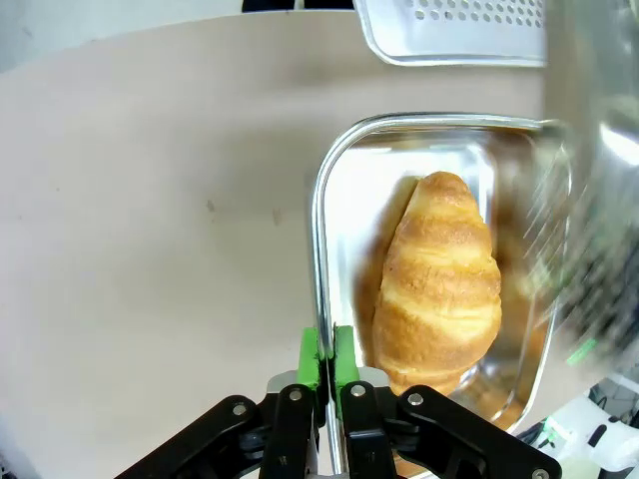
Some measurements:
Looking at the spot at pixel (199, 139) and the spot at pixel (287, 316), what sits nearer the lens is the spot at pixel (199, 139).
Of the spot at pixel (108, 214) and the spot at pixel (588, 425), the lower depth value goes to the spot at pixel (108, 214).
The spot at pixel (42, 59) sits 23 cm from the camera.
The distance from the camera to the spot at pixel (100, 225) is 28 cm.
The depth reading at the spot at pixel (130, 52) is 26 cm.
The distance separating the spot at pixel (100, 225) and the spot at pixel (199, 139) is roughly 12 cm.
